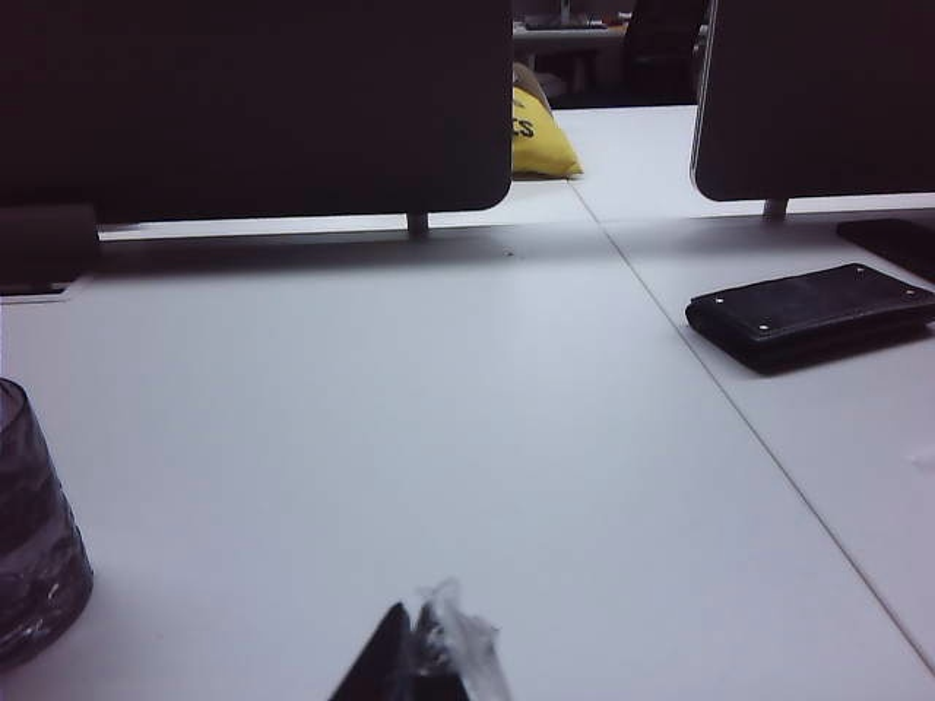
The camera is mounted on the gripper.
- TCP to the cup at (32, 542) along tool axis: 4.5in
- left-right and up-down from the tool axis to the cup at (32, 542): 6.5in to the left, then 4.6in down
